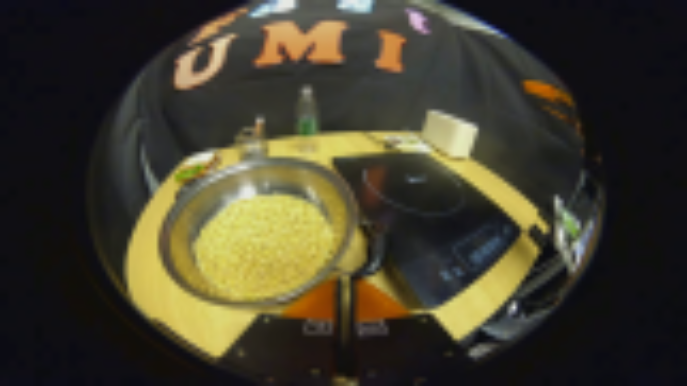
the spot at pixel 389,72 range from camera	59 cm
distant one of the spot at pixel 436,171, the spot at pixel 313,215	the spot at pixel 436,171
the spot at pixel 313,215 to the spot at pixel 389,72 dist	82 cm
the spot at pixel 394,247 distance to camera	19 cm
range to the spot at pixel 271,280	16 cm
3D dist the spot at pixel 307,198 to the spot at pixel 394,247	16 cm
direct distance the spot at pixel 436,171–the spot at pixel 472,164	33 cm
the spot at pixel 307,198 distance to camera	28 cm
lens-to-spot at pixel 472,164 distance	50 cm
